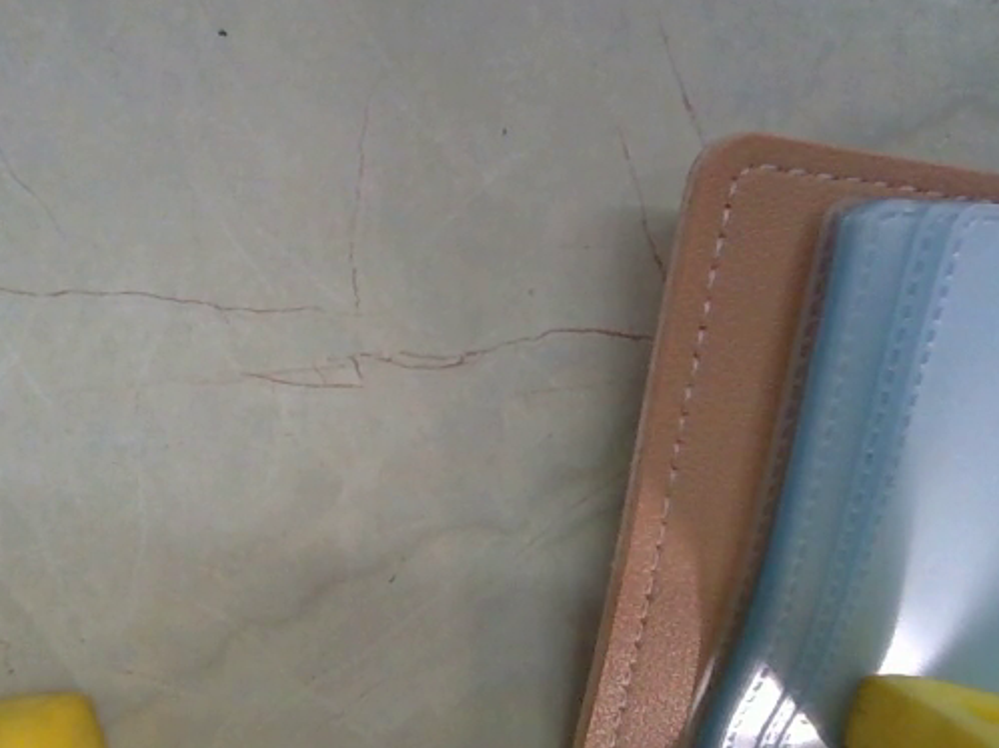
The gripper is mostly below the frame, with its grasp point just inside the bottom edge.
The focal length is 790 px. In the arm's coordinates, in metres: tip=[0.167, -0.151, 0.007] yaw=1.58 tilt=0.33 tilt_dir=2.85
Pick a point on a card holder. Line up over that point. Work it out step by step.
Card holder: pixel (941, 549)
Spot straight below the gripper: (467, 720)
Offset right in the image ≈ 0.050 m
Offset up in the image ≈ 0.023 m
Image right, in the arm's axes = (cos(yaw), sin(yaw)) = (cos(1.58), sin(1.58)) = (-0.009, 1.000)
Image up, in the arm's axes = (-sin(yaw), cos(yaw)) = (-1.000, -0.009)
Move = offset right × image right + offset up × image up = 0.050 × (-0.009, 1.000) + 0.023 × (-1.000, -0.009) = (-0.023, 0.050) m
New position = tip + move = (0.167, -0.151) + (-0.023, 0.050) = (0.144, -0.101) m
Distance to move = √((-0.023)² + 0.050²) = 0.055 m
Lined up before the move (within 0.02 m)? 0.055 ≥ 0.02, so no
